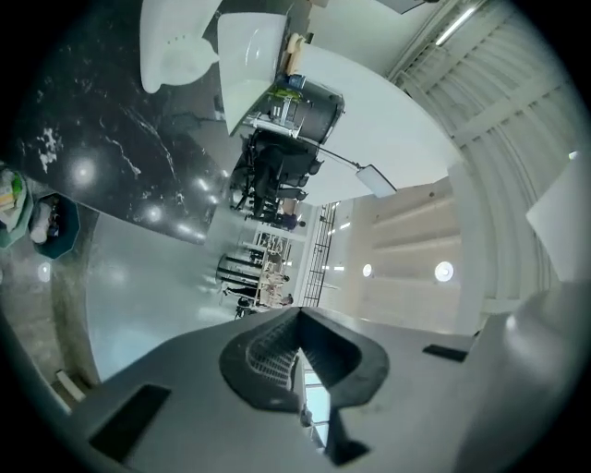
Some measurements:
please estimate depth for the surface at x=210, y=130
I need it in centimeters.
The camera is 22.7 cm from the surface at x=210, y=130.

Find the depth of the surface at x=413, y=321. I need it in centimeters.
Close to 375.0 cm.

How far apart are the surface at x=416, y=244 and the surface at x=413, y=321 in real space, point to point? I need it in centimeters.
About 295.5 cm, straight-line.

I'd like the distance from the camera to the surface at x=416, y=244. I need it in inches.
Approximately 182.9 in.

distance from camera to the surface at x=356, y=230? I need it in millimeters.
About 7705 mm.

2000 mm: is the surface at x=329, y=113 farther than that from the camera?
No.

